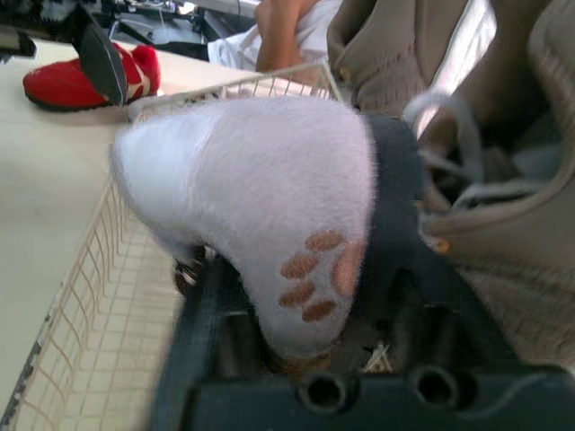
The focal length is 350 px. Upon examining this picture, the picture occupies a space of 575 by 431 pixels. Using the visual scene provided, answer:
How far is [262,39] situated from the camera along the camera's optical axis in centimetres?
86.4

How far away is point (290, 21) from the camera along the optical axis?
2.723 feet

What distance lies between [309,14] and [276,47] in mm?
111

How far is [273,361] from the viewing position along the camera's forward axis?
0.066m

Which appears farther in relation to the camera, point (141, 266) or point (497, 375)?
point (141, 266)

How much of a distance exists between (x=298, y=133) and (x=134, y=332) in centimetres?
25.8

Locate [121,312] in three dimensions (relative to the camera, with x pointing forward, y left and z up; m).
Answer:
(0.271, 0.128, -0.076)

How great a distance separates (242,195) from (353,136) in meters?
0.021

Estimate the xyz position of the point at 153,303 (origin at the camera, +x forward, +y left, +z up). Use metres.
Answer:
(0.284, 0.108, -0.073)

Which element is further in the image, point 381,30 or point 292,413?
point 381,30

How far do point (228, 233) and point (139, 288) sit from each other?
264 millimetres

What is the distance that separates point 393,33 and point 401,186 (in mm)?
152

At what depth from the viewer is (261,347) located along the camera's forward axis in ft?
0.214

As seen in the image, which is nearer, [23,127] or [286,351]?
[286,351]

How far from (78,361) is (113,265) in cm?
8.3

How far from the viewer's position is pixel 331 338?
2.54 inches

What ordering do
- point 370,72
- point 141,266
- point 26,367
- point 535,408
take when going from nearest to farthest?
point 535,408 < point 26,367 < point 370,72 < point 141,266

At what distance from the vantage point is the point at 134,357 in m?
0.251

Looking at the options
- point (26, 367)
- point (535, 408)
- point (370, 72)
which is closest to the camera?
point (535, 408)

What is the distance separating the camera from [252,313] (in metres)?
0.063

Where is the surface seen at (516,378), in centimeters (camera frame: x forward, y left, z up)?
(5.5, -3.7, -2.6)

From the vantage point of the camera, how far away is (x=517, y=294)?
74 millimetres

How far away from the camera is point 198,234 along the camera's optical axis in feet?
0.214
